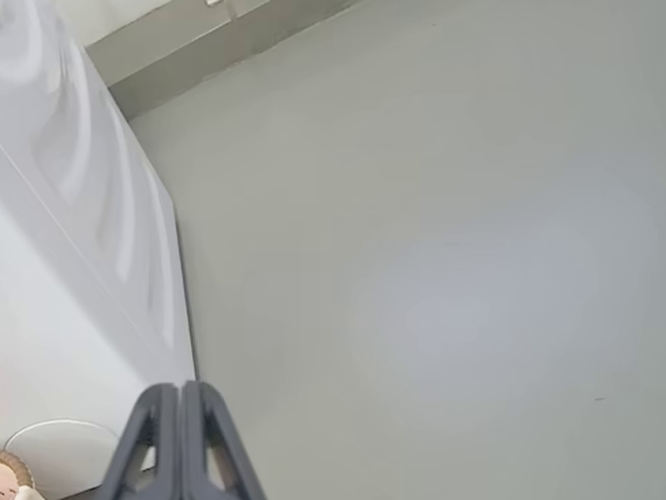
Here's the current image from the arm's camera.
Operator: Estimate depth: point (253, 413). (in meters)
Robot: 0.666
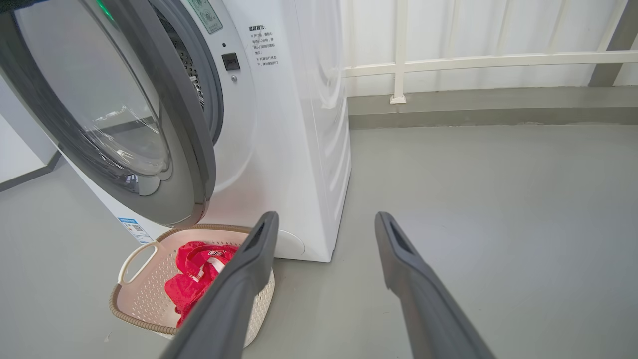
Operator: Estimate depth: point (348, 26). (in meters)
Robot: 1.148
